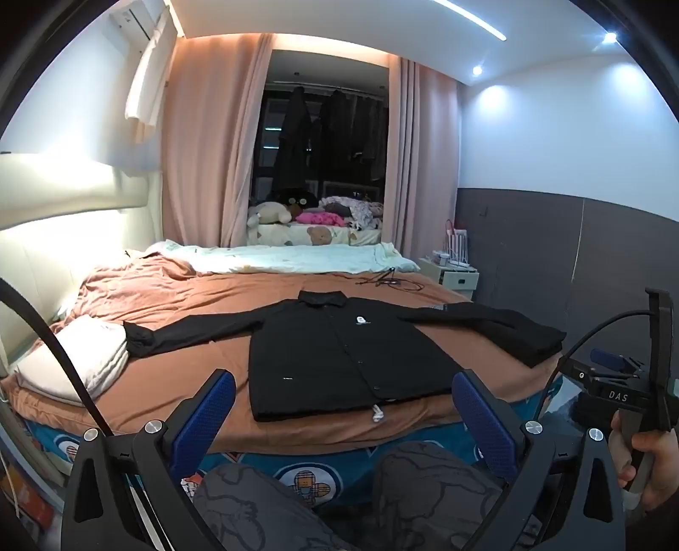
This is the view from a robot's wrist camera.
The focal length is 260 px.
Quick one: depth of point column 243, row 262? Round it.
136 cm.
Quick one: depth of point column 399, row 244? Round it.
212 cm.
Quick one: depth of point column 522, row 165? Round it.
141 cm.
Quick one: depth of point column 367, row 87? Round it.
210 cm.
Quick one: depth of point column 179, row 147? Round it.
143 cm.
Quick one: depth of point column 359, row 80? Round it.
198 cm.
